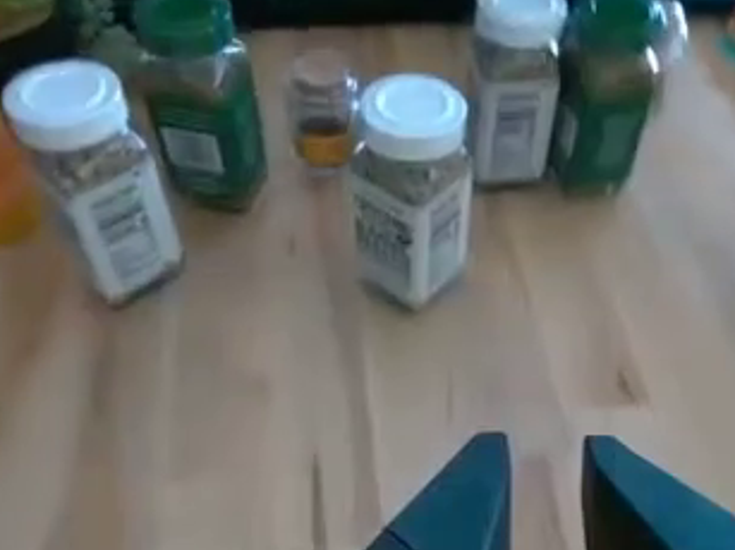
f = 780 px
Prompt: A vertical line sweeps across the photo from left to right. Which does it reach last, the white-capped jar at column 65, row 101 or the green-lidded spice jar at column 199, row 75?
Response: the green-lidded spice jar

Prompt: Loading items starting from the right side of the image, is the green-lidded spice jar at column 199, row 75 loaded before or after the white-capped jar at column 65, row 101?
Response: before

